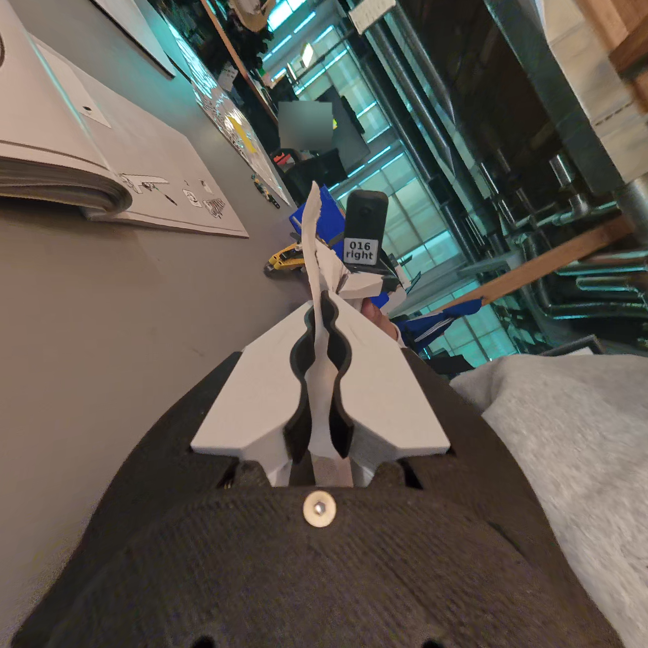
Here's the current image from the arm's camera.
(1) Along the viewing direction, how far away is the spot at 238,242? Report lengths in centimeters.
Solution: 29.4
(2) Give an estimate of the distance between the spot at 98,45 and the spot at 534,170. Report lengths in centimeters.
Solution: 468.7
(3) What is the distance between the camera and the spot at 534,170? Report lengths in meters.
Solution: 3.489
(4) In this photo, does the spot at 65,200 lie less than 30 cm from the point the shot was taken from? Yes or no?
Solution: Yes.
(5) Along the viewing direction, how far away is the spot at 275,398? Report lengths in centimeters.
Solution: 7.7
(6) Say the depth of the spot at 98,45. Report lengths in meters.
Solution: 0.236
